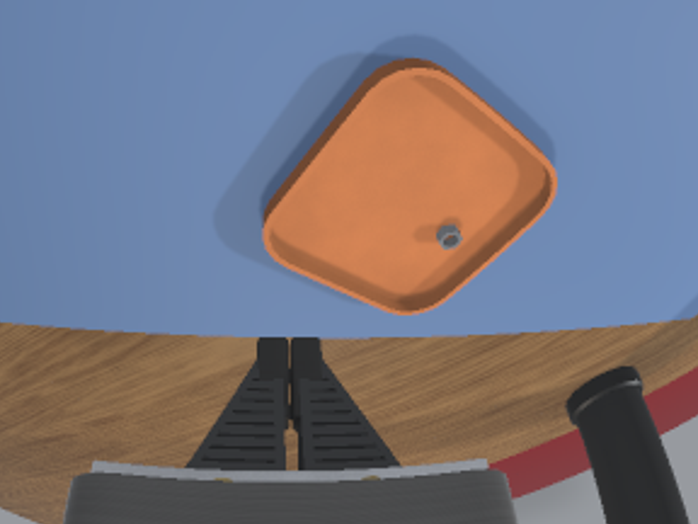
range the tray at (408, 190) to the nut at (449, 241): 4.6 centimetres
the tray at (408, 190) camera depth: 25.5 centimetres
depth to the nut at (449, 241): 28.1 centimetres
